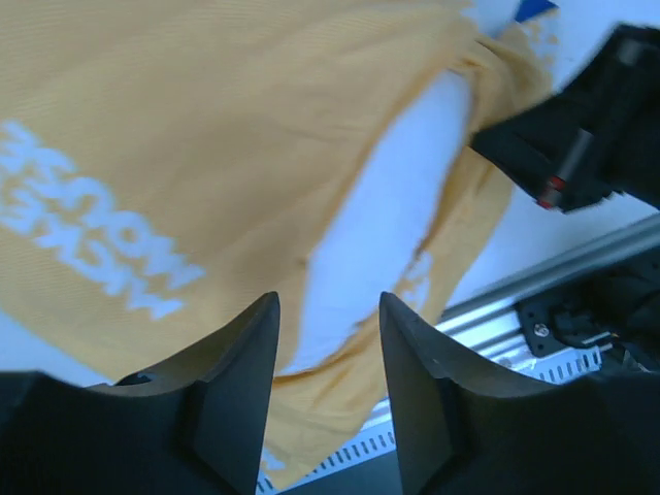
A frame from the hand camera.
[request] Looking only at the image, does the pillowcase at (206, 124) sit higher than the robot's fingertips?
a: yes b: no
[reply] a: yes
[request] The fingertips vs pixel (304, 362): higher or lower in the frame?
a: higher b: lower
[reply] a: higher
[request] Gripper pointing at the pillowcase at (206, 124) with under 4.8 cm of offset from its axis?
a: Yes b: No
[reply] b: No
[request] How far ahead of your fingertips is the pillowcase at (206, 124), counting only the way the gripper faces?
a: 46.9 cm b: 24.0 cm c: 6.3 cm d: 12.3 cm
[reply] d: 12.3 cm
